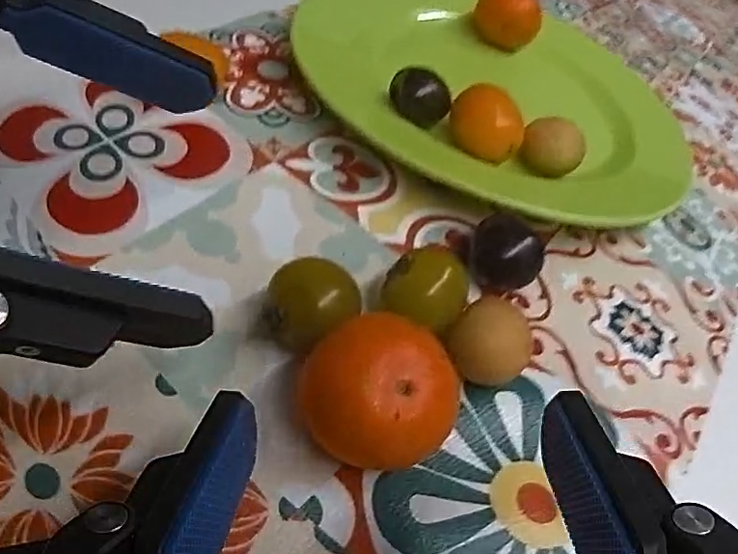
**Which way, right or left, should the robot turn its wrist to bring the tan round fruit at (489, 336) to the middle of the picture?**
right

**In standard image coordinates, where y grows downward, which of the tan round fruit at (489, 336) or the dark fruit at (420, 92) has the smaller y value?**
the dark fruit

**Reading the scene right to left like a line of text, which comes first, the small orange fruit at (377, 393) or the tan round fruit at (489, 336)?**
the tan round fruit

